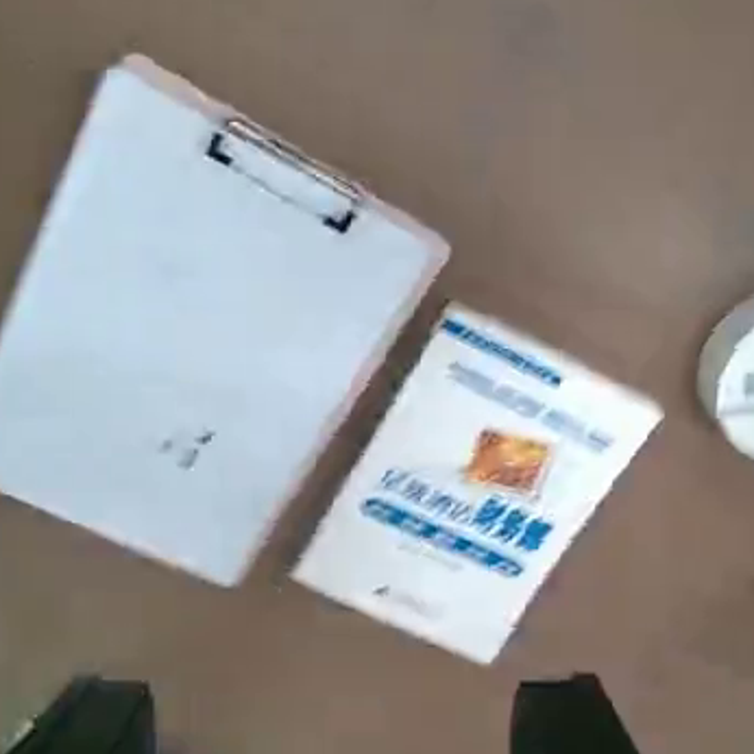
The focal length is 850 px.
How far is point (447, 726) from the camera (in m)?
0.72
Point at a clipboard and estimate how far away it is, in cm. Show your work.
Location: (214, 293)
Edge pixels: (29, 254), (331, 434)
Size in pixels = √((331 - 29)² + (434 - 254)²) = 352 px
True size ≈ 22.3 cm
Distance from the camera = focal length × true size / size in pixels = 850 × 22.3 / 352 = 53.8 cm
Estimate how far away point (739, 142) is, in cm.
51.5
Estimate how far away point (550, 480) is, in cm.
59.8
